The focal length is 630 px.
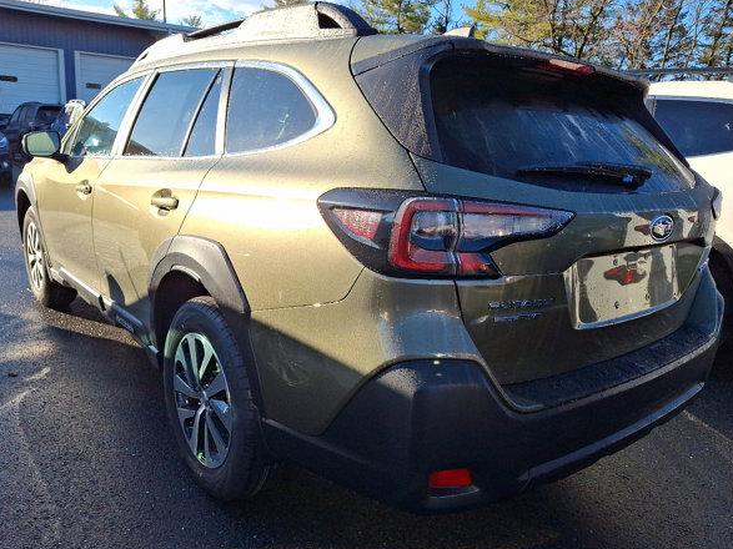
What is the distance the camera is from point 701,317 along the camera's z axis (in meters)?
2.53

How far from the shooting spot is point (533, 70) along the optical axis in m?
2.19

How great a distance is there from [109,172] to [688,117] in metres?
3.93

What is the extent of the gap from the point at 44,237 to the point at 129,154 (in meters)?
1.57

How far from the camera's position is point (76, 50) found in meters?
21.9

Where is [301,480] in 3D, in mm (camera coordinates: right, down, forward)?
(-274, 871, 2628)

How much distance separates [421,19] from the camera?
101 feet

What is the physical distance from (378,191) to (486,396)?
63cm

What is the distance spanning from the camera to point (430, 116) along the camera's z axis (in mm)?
1846

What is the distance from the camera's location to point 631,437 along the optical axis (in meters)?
2.11

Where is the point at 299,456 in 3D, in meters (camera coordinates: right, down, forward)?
(-0.22, 0.58, 2.00)

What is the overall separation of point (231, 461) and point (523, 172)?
143 centimetres

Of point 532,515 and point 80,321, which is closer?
point 532,515

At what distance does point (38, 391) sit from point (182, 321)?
1451mm

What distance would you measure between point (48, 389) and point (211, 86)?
6.25 feet

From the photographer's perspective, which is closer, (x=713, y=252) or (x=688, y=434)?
(x=688, y=434)

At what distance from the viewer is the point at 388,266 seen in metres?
1.70

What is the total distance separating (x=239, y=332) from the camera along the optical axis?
7.06ft

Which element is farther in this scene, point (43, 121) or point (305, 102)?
point (43, 121)

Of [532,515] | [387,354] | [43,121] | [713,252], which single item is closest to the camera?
[387,354]

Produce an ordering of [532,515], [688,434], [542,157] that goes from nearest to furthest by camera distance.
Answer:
[542,157]
[532,515]
[688,434]

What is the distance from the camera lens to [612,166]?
83.7 inches

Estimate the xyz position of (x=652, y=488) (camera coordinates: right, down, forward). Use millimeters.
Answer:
(1243, 931, 2734)
